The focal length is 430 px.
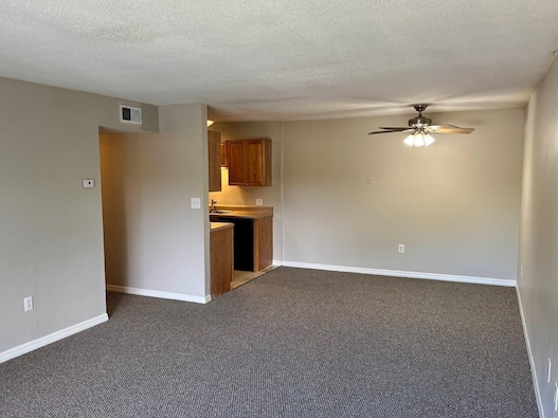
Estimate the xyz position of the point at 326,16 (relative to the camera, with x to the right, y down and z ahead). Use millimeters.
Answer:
(225, -912, 2083)

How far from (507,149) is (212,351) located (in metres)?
4.37

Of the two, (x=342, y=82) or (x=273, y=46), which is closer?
(x=273, y=46)

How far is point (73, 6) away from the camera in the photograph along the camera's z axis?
1.93 metres

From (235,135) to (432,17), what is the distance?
16.8 feet

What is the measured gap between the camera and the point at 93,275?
13.9ft

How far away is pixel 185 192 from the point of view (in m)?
4.85

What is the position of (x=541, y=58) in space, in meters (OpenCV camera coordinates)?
(1.71, -0.98, 2.89)

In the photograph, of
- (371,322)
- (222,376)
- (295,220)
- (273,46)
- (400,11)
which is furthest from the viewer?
(295,220)

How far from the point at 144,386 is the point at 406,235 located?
424 cm

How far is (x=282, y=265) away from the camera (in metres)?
6.91

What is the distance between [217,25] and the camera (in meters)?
2.19

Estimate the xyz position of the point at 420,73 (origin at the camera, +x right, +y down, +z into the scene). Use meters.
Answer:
(1.07, -1.02, 3.33)

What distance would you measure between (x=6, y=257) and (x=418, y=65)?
344 centimetres

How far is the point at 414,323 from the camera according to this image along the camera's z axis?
4307 mm

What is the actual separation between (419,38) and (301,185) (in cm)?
434

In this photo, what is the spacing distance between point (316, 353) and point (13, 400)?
7.17 ft

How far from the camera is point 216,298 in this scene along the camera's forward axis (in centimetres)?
507

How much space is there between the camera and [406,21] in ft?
7.11

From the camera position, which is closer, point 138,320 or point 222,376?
point 222,376

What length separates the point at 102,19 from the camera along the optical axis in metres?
2.09

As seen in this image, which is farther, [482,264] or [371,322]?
[482,264]

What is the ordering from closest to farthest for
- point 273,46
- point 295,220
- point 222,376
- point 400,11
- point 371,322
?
point 400,11 < point 273,46 < point 222,376 < point 371,322 < point 295,220
